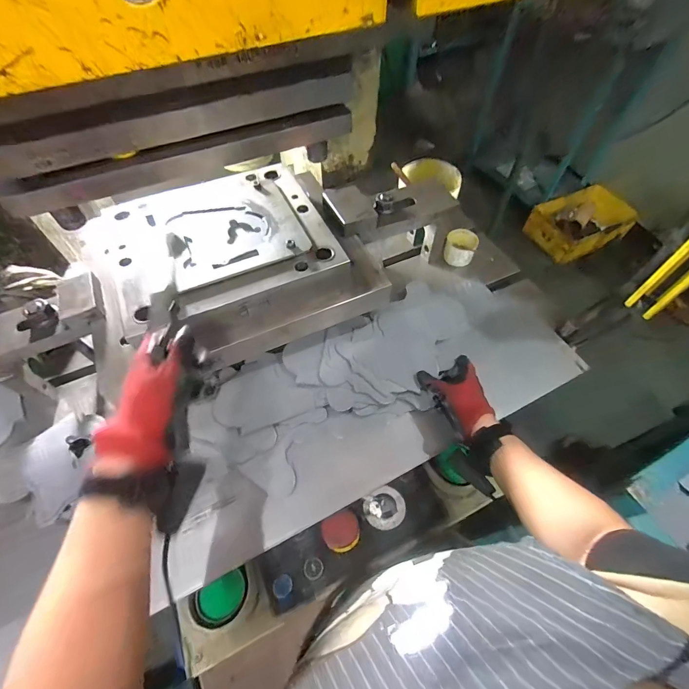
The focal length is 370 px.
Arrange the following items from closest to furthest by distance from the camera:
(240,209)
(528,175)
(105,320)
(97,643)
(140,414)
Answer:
(97,643), (140,414), (105,320), (240,209), (528,175)

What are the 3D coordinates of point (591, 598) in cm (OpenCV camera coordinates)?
(14.4, 14.8, 21.3)

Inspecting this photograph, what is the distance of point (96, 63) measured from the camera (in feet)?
0.618

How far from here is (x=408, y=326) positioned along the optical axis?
672 millimetres

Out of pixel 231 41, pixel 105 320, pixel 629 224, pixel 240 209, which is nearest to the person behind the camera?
pixel 231 41

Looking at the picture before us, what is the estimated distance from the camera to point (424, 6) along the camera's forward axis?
0.235 metres

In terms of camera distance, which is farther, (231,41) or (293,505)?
(293,505)

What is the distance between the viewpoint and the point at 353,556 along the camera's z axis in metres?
0.567

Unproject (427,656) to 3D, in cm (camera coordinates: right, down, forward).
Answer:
(5.1, 19.0, 22.3)

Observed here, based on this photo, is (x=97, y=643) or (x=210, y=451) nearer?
(x=97, y=643)

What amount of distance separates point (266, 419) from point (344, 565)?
9.95 inches

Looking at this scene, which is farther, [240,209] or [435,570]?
[240,209]

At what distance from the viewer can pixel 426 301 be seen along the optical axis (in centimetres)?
73.6

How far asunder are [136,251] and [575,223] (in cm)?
213.5

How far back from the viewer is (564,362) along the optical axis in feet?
2.195

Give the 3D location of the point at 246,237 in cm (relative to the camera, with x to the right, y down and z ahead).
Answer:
(-15.0, -16.5, 56.2)

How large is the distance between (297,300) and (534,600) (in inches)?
16.99

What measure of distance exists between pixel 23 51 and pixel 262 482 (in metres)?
0.508

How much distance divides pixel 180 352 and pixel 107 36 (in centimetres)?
25.1

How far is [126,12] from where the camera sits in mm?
180

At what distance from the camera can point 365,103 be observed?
0.838 m

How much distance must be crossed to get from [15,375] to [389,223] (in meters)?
0.659

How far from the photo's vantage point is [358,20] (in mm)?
226
